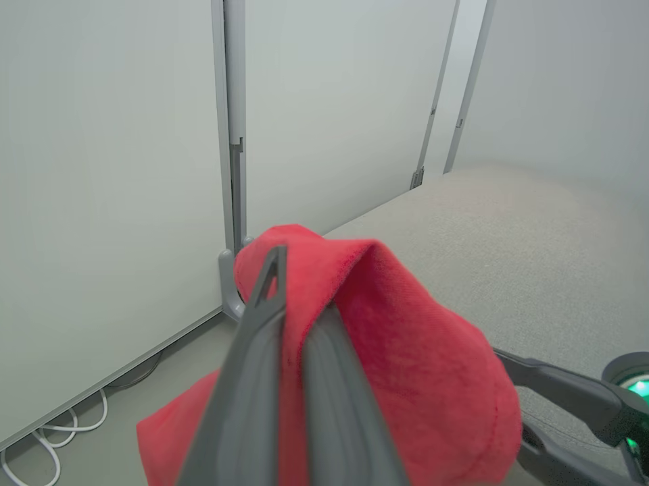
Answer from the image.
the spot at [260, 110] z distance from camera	716 mm
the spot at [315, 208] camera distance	1033 mm
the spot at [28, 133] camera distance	399 mm
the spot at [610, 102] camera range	1075 mm
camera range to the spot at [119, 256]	570 mm
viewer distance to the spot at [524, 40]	1147 mm
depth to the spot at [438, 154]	1494 mm
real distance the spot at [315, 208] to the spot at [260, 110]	384 mm
